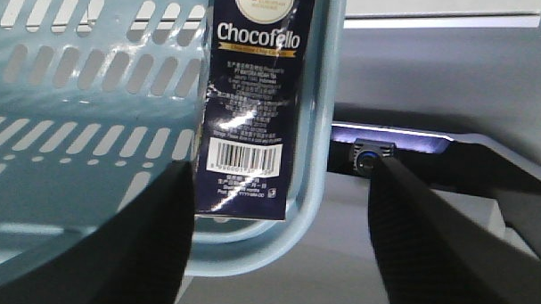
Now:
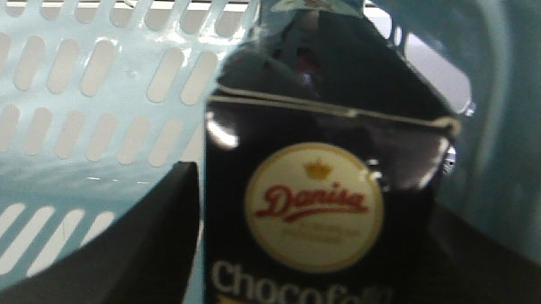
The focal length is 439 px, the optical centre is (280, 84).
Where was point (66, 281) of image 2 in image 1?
on the gripper
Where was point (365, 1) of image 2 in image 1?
out of view
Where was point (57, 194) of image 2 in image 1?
[54, 114]
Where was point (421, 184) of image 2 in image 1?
moved
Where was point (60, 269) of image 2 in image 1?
on the gripper
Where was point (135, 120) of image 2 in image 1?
[118, 56]
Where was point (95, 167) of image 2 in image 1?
[85, 94]
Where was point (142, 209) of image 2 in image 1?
on the gripper
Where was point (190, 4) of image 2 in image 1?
out of view
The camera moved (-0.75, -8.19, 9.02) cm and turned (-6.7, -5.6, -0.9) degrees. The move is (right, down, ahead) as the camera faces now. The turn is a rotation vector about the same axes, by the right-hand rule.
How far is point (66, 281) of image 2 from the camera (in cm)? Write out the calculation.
In image 1: it moves with the camera, so can't triangulate
Depth ≈ 6.5 cm
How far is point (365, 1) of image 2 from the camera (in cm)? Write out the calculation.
In image 1: out of view, so can't triangulate
Depth ≈ 21.8 cm
